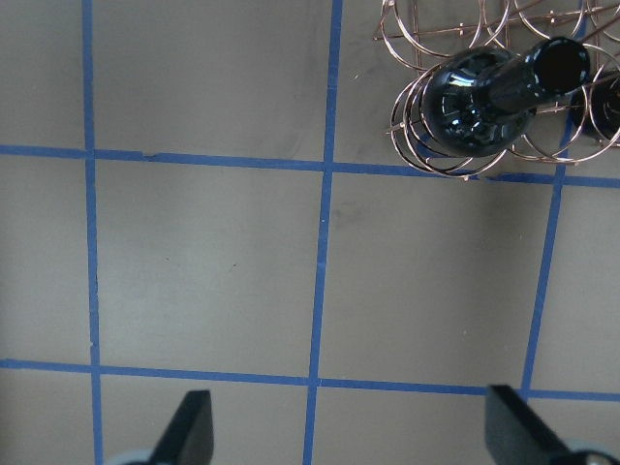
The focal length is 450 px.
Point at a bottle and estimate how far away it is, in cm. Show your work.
Pixel: (482, 96)
Edges: (472, 49), (531, 119)
Size in the image = √((531 − 472)² + (119 − 49)²) = 92 px
Real size ≈ 5.8 cm
Depth = focal length × real size ÷ size in the image = 450 × 5.8 ÷ 92 = 28.4 cm
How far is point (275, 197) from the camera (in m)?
0.465
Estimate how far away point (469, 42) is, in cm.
43.5
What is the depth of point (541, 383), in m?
0.501
